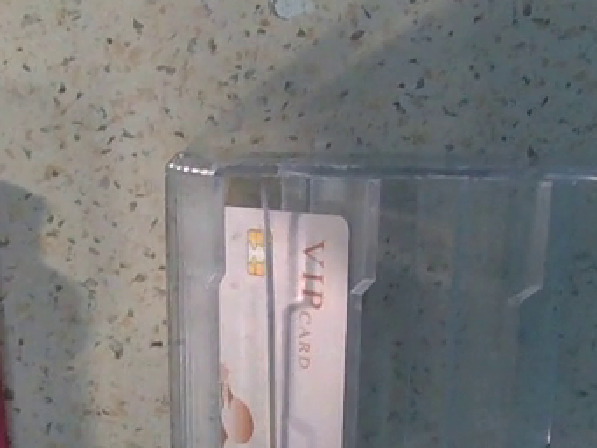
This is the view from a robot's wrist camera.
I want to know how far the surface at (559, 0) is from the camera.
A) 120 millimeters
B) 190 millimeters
B
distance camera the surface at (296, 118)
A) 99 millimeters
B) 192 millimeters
B
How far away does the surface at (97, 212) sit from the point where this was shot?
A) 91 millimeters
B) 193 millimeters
B
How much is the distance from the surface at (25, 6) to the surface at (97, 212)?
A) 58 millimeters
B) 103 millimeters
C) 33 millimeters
A
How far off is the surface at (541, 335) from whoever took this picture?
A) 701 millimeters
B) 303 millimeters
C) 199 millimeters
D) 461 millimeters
C
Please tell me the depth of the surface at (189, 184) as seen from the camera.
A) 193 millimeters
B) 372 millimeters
A
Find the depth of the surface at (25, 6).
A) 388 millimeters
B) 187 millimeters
B
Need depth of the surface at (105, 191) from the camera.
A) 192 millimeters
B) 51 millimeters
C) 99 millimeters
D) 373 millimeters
A
